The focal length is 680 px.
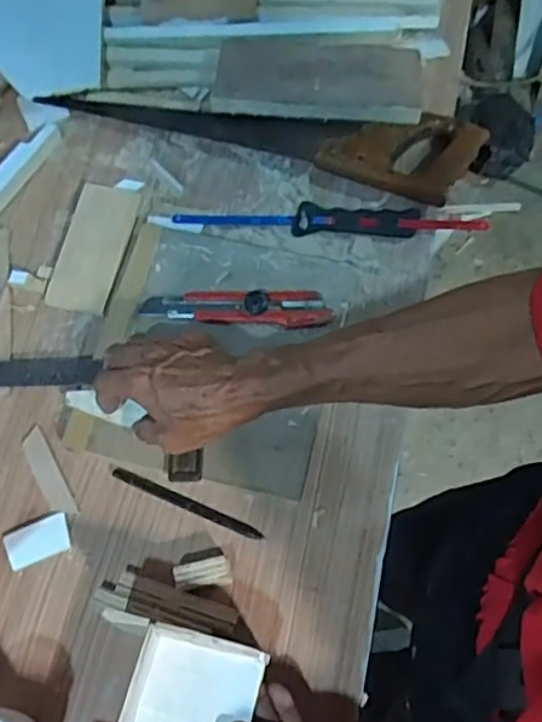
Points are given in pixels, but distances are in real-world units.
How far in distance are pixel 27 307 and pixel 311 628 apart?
1.274 ft

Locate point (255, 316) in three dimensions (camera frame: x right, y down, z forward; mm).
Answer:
(-15, -37, 616)

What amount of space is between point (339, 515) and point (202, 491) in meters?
0.12

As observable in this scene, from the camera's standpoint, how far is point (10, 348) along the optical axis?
624 millimetres

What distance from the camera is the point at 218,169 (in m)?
0.73

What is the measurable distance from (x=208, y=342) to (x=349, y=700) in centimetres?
29.3

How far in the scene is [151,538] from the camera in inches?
21.84

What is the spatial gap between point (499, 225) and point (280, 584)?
1300 mm

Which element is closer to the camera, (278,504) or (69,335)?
(278,504)

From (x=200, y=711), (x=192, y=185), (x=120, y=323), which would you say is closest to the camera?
(x=200, y=711)

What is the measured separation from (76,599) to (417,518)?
1.354 feet

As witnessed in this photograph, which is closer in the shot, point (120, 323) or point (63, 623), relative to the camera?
point (63, 623)

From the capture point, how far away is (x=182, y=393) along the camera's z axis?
1.606ft

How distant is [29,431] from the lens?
58.7 centimetres

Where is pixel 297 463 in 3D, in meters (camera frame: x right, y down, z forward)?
(0.021, 0.088, 0.563)

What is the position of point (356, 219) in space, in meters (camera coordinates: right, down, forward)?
(0.082, -0.135, 0.686)

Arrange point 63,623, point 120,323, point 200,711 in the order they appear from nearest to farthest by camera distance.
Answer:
point 200,711, point 63,623, point 120,323

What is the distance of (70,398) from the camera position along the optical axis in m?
0.58

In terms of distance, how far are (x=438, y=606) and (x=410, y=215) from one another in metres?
0.40

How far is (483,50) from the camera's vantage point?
177.6 centimetres

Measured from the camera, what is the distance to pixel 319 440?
1.929 feet

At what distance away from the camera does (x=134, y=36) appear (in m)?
0.76
